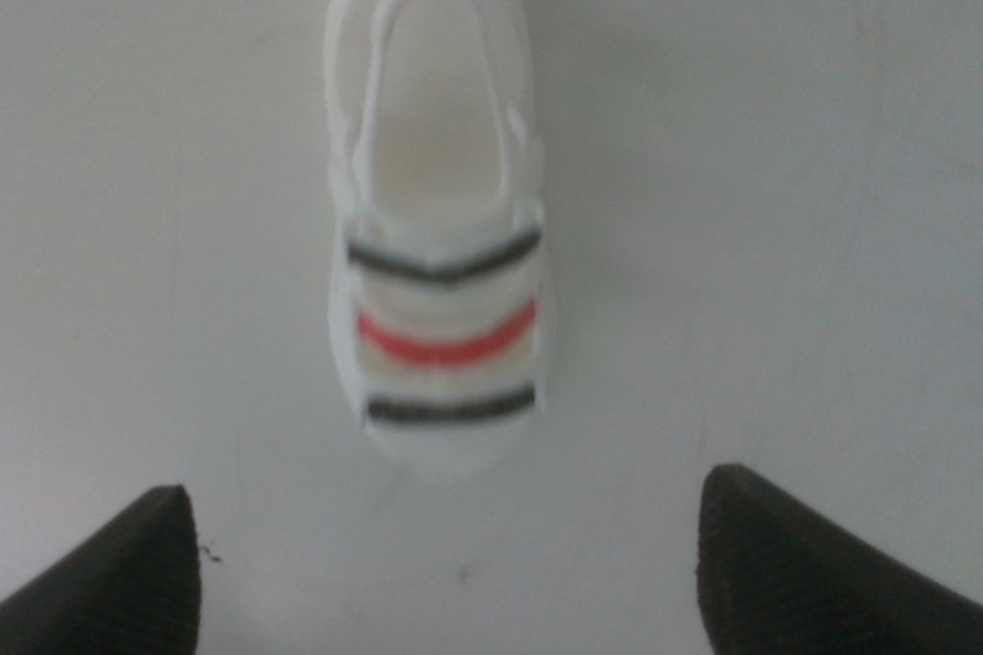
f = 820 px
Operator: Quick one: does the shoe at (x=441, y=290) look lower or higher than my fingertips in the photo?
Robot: Higher
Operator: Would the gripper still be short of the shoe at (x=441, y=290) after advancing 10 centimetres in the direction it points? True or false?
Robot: False
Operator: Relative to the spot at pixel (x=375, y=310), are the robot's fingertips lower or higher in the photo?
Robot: Lower
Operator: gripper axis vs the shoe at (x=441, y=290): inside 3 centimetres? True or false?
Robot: True
